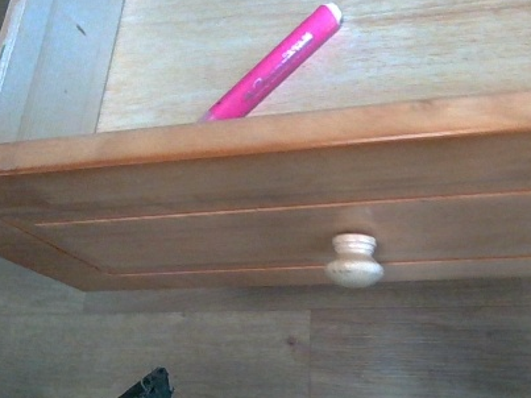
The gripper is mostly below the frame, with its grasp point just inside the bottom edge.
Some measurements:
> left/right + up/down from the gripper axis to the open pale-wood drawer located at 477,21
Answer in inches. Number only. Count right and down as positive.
(2.9, -1.6)
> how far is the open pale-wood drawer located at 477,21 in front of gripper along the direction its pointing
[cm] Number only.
25.2
